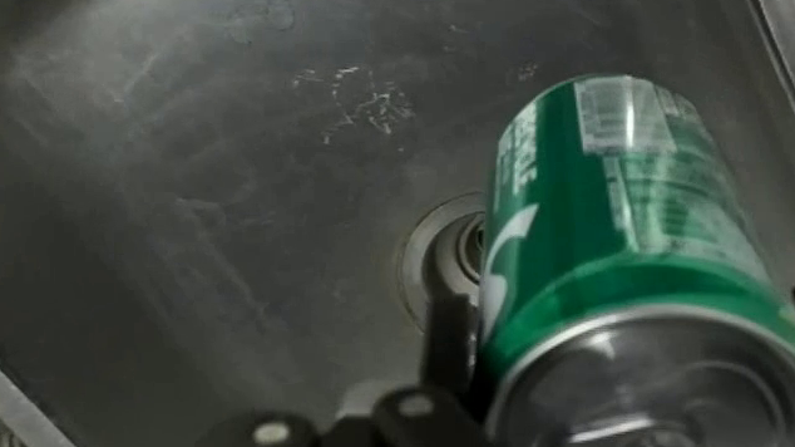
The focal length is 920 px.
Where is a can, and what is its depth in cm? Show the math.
Pixel: (641, 342)
Edges: (494, 398), (764, 265)
Span in the image = sqrt((764 - 494)^2 + (398 - 265)^2) = 301 px
True span ≈ 4.7 cm
Depth = focal length * true span / span in the image = 920 * 4.7 / 301 = 14.4 cm
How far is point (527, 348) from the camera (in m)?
0.136
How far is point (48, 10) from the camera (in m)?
0.455
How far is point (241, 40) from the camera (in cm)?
46.1
